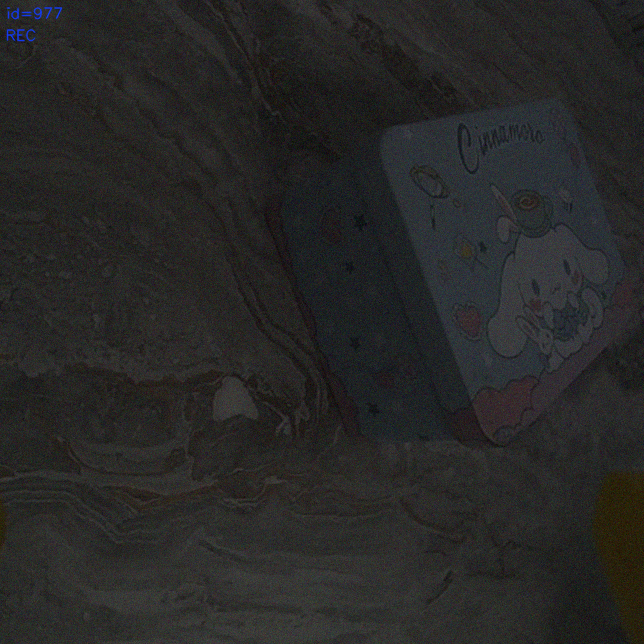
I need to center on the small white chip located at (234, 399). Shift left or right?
left
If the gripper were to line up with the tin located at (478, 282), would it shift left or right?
right
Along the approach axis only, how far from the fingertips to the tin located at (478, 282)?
0.142m
